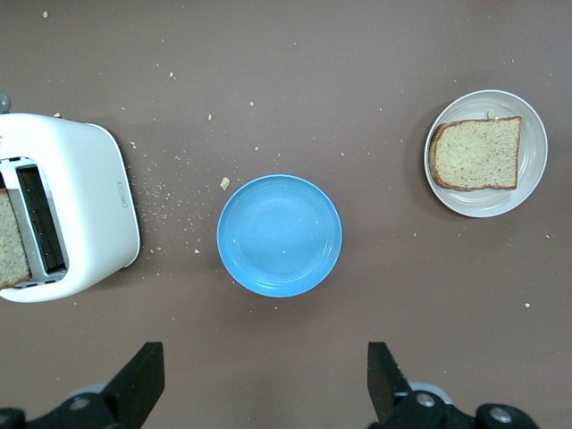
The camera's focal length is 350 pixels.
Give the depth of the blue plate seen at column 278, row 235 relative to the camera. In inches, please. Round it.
Approximately 22 in.
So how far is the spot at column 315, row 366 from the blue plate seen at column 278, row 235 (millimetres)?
244 mm or so.
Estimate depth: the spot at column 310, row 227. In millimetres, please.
The camera is 564 mm from the spot at column 310, row 227.
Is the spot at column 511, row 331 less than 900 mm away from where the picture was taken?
yes
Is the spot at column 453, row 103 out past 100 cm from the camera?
no
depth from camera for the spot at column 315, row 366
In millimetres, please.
607 mm, roughly.
